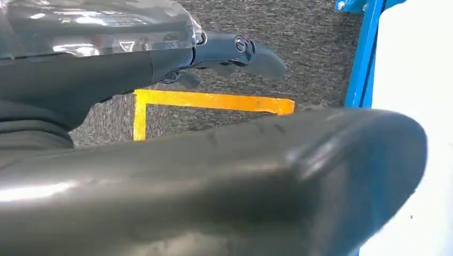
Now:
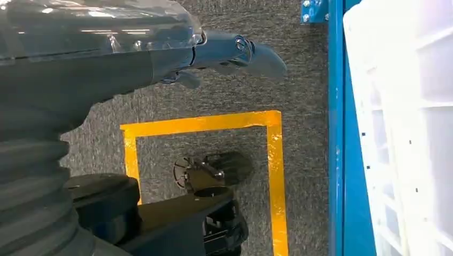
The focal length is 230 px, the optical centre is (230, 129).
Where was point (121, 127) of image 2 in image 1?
[133, 91]
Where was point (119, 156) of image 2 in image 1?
[128, 119]
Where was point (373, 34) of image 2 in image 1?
[406, 47]
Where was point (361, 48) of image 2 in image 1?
[389, 61]
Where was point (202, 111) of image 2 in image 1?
[215, 88]
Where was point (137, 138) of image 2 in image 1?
[147, 104]
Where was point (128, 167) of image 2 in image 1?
[136, 131]
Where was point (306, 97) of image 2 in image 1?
[324, 91]
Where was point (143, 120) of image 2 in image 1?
[156, 88]
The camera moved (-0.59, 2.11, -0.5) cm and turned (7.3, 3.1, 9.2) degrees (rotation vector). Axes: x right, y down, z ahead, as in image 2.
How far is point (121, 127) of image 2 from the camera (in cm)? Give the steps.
Match in image 1: (133, 91)
Lens distortion: small
Without the rotation = (133, 91) rotated by (-7.3, -3.1, -9.2) degrees = (116, 137)
Disparity in y = 137 - 127 = 10 px
Pixels from centre = 137 - 129 = 8 px
Depth = (focal length * move down - pixels from centre * move ahead) / disparity = (230 * 2.11 - 8 * (-0.5)) / 10 = (485.3 - (-4)) / 10 = 489.3 / 10 = 48.9 cm
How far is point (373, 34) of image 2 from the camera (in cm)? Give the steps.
Match in image 1: (406, 47)
Lens distortion: small
Without the rotation = (406, 47) rotated by (-7.3, -3.1, -9.2) degrees = (369, 57)
Disparity in y = 57 - 34 = 23 px
Pixels from centre = 57 - 129 = -72 px
Depth = (focal length * move down - pixels from centre * move ahead) / disparity = (230 * 2.11 - (-72) * (-0.5)) / 23 = (485.3 - 36) / 23 = 449.3 / 23 = 19.5 cm
